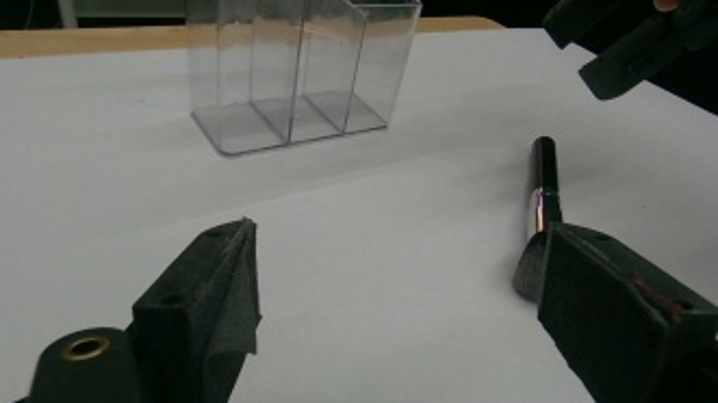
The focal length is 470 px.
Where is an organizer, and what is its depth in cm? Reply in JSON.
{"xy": [298, 72], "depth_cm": 25.9}
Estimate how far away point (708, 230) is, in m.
0.323
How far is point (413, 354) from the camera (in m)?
0.197
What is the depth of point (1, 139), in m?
0.248
